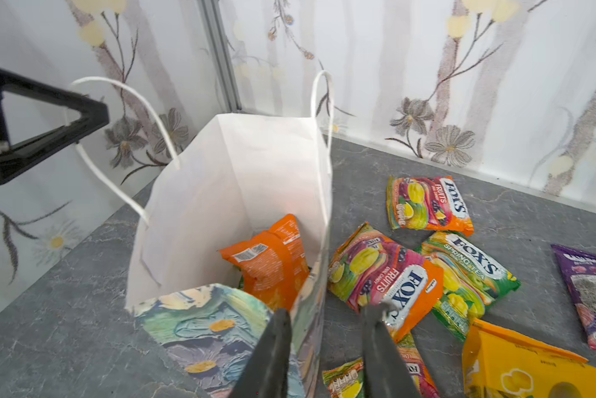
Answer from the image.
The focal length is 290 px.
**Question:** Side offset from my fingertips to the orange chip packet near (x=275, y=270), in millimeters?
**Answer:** 56 mm left.

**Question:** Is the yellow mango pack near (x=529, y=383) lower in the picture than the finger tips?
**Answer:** Yes.

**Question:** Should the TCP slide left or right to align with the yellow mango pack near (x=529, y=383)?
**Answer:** Right.

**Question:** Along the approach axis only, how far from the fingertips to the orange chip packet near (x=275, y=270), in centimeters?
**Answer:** Approx. 19.1 cm.

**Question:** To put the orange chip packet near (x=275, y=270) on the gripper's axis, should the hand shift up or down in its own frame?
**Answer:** Down.

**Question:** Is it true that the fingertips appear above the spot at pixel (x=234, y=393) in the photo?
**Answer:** Yes.

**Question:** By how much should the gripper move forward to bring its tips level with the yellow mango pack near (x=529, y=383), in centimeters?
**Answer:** Approx. 12.4 cm.

